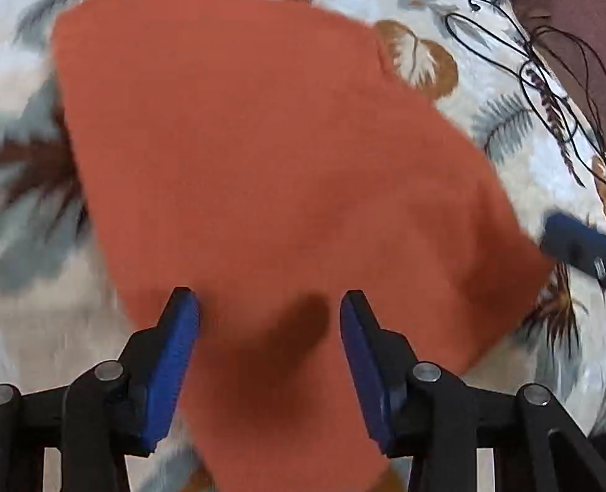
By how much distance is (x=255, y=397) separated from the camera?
146 mm

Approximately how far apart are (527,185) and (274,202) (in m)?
0.304

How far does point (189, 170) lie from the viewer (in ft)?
0.537

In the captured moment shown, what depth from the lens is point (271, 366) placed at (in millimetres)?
151

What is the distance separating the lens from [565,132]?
45.2 cm

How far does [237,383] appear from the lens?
14.6 centimetres

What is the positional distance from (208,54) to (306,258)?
0.407 feet

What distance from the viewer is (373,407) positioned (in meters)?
0.082

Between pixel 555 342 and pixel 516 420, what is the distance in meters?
0.262

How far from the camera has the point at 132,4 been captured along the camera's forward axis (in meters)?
0.186

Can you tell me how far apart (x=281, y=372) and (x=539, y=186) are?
35.1 cm

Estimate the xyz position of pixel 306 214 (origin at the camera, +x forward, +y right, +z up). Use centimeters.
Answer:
(17.3, 0.1, 1.4)

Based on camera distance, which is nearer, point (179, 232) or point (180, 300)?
point (180, 300)

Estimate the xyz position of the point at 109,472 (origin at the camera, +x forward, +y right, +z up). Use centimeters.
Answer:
(5.1, -3.1, -3.9)

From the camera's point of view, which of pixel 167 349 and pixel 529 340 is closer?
pixel 167 349

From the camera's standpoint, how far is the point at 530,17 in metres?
0.593

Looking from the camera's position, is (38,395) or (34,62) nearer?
(38,395)

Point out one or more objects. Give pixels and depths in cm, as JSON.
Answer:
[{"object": "orange cloth", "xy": [278, 180], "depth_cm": 17.5}]
